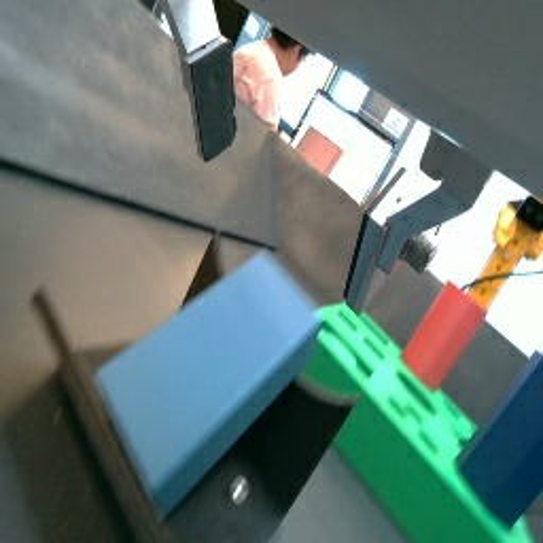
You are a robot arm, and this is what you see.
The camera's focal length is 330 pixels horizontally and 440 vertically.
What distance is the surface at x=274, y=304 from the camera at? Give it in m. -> About 0.17 metres.
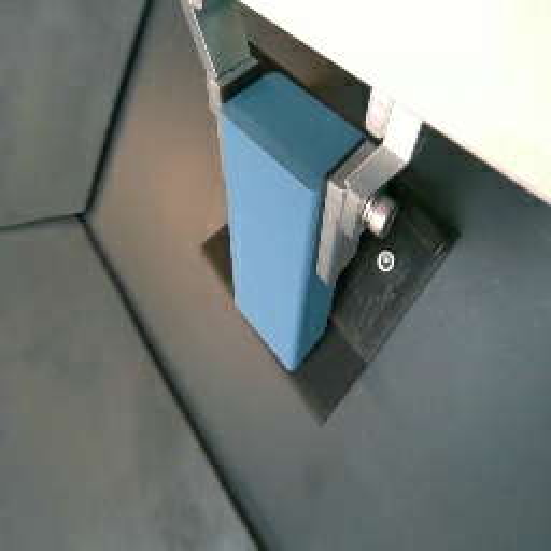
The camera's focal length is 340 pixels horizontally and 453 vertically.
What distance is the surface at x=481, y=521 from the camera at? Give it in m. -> About 0.19 metres.
